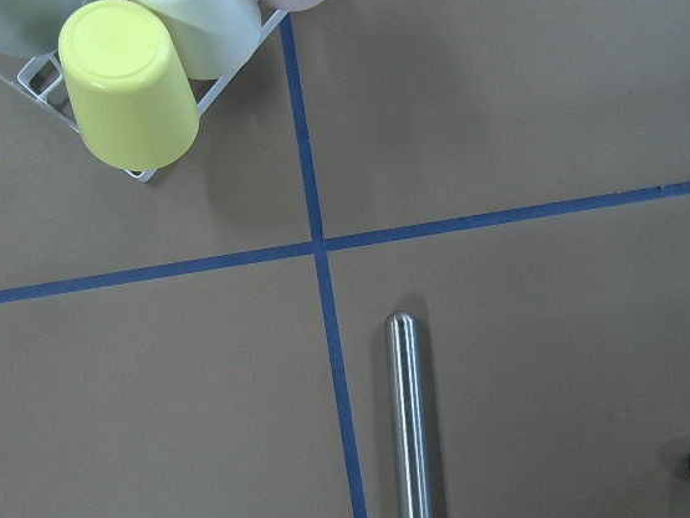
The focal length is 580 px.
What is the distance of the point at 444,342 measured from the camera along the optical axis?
0.44 meters

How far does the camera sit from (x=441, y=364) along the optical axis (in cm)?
43.5

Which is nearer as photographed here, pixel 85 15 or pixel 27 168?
pixel 85 15

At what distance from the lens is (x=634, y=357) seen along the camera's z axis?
43.1cm

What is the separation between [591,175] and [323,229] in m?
0.21

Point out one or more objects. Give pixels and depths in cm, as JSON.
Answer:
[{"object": "steel rod", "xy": [410, 437], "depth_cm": 41.3}]

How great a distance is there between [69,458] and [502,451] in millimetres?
327

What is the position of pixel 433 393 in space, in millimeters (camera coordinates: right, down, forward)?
(66, 101, 433)

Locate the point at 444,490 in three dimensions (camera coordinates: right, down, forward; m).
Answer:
(0.074, 0.171, 0.425)

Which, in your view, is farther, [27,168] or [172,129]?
[27,168]

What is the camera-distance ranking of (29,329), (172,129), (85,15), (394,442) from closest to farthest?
(85,15)
(172,129)
(394,442)
(29,329)

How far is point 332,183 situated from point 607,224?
0.21 metres

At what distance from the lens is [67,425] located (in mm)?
440

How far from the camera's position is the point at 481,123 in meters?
0.46

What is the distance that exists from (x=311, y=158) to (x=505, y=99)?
159 millimetres

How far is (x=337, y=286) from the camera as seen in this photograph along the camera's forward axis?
445 mm

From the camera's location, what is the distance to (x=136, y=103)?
31.6cm

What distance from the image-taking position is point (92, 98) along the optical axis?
1.015ft
